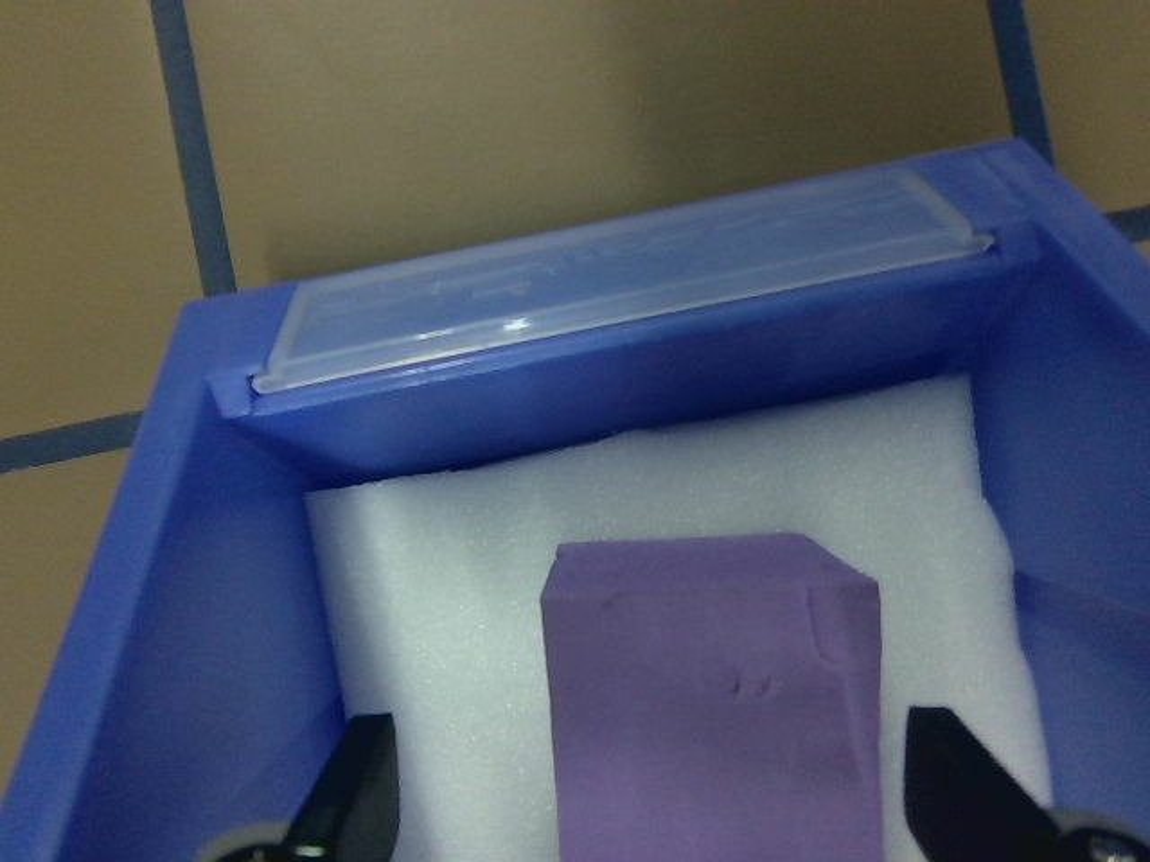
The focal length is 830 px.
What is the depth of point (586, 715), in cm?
14.6
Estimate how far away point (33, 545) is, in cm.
24.4
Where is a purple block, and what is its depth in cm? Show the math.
Pixel: (712, 663)
Opposite edges: (553, 700), (878, 697)
Span in pixels = sqrt((878 - 553)^2 + (700 - 697)^2) = 325 px
Actual span ≈ 5.7 cm
Distance = focal length * actual span / span in pixels = 830 * 5.7 / 325 = 14.6 cm
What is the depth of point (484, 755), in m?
0.206
